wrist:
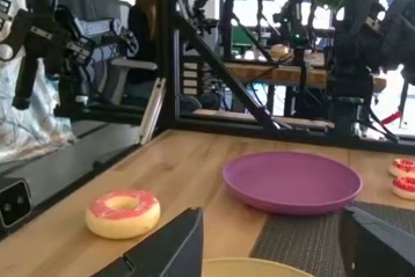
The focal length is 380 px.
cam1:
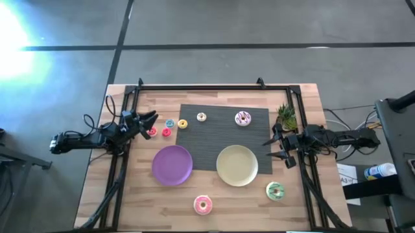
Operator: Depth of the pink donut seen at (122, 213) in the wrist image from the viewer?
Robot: 420 mm
